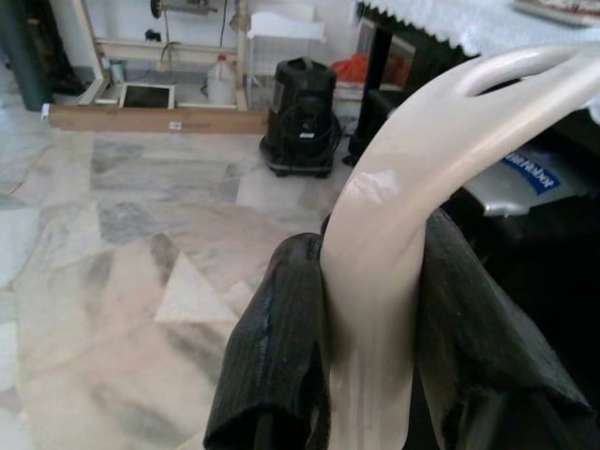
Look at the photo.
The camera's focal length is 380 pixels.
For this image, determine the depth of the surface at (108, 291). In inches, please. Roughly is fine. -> 38 in
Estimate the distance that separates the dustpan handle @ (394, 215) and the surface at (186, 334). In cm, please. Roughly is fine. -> 93 cm
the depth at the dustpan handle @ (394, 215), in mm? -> 60 mm
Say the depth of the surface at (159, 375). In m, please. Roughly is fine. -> 0.83 m
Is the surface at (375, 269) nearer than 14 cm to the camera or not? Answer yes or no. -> yes
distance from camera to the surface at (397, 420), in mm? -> 91 mm
